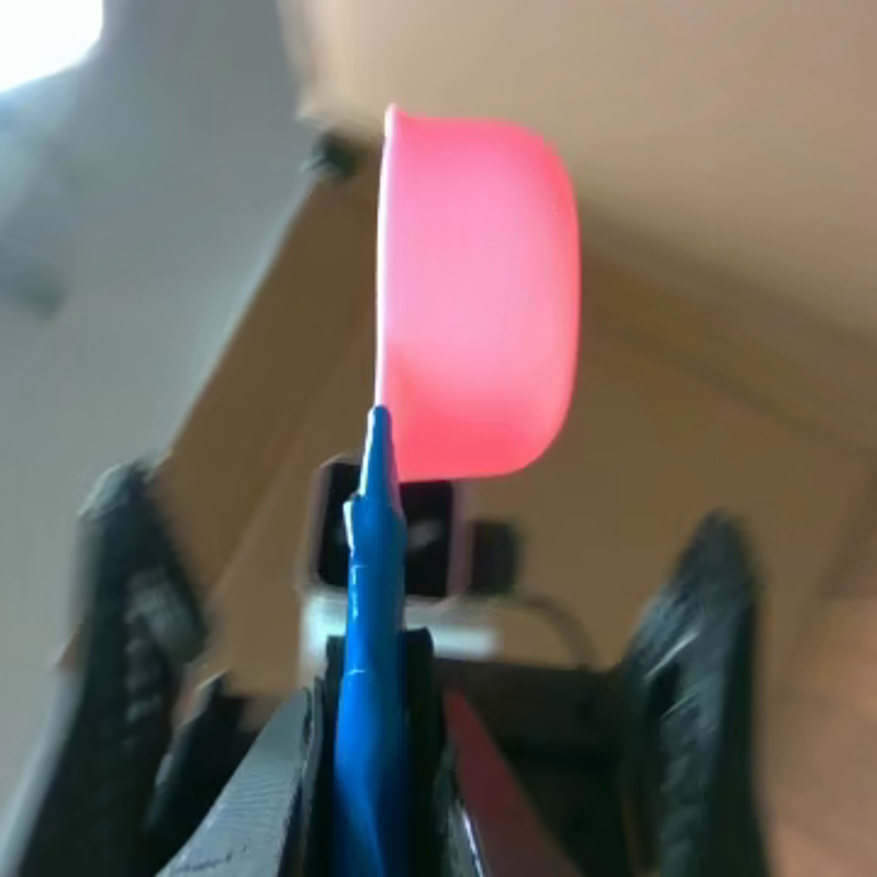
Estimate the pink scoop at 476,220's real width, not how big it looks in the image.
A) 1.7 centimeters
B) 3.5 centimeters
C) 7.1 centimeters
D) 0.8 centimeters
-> B
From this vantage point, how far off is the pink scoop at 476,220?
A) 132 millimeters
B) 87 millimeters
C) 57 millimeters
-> A
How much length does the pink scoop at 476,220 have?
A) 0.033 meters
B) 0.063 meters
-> B
